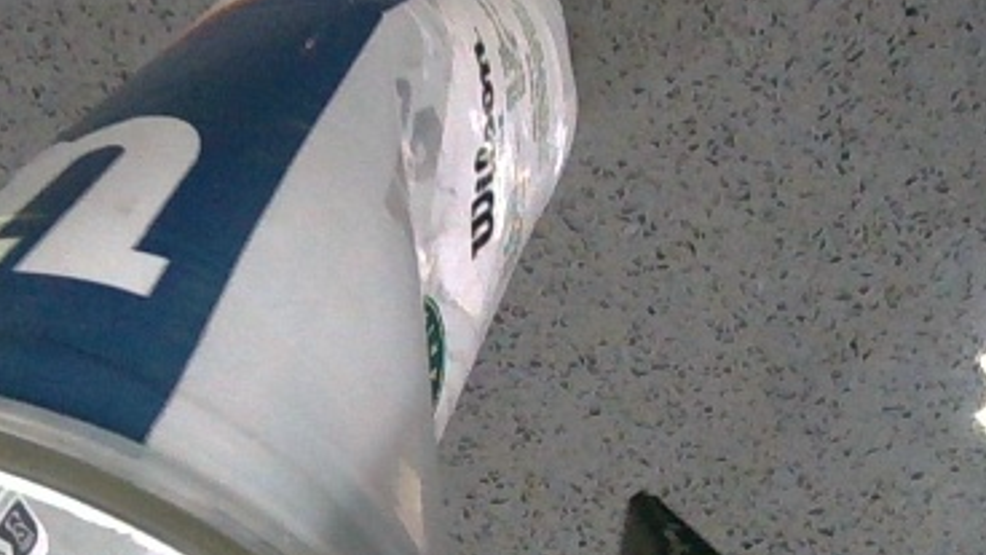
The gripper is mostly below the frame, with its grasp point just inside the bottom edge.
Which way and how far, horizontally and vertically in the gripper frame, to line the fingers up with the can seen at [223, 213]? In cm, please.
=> Left 2.1 cm, then up 2.8 cm.
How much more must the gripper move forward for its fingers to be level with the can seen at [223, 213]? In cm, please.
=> 1.1 cm.
